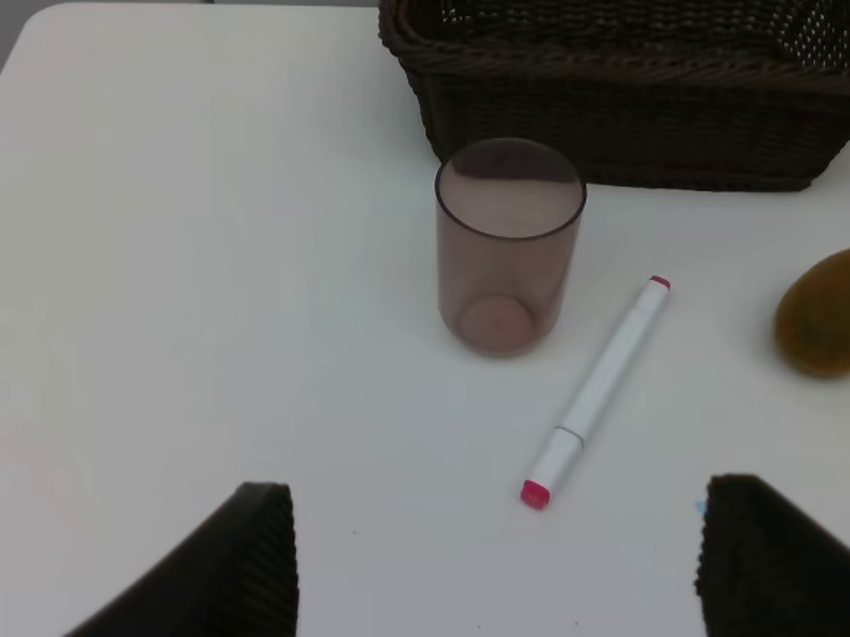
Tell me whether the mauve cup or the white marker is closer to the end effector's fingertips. the mauve cup
